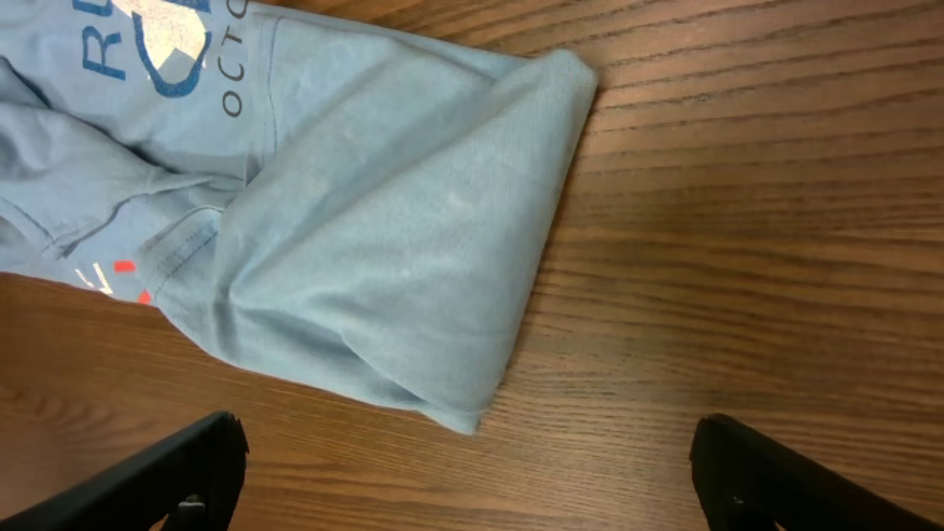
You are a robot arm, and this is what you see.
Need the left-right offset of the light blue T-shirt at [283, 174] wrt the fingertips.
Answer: left by 0.095 m
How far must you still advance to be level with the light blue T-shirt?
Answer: ~0.169 m
